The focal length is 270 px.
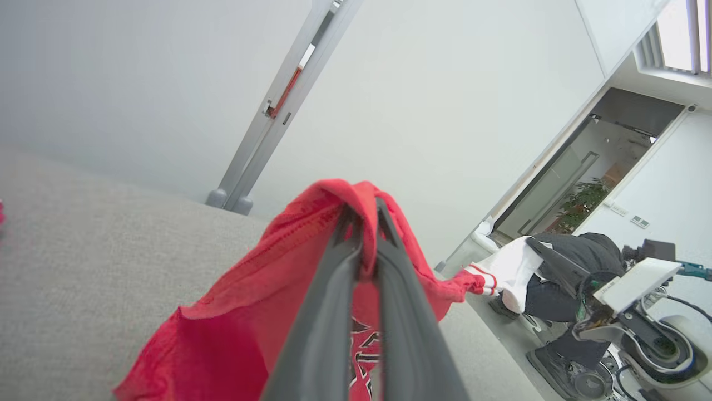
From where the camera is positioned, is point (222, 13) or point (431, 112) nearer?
point (222, 13)

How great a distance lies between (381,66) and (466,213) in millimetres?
711

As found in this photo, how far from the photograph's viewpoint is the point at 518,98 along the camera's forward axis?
2.897ft

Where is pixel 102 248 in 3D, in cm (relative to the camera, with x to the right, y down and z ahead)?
(-23.7, 5.3, 24.6)

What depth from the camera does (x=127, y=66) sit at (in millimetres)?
500

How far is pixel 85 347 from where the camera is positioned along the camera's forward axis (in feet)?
0.595

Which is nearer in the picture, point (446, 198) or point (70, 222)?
point (70, 222)

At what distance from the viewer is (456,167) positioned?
95.3 centimetres

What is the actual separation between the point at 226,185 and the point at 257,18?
390 millimetres

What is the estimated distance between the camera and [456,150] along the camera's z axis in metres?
0.907

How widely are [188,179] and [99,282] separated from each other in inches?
18.95

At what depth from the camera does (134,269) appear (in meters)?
0.249

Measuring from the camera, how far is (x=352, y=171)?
0.803 metres

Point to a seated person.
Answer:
(552, 296)

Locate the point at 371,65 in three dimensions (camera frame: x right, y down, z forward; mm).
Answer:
(42, -308, 664)

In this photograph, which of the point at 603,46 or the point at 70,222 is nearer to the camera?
the point at 70,222

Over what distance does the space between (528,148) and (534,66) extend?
0.321m

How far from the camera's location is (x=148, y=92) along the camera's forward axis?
534 mm
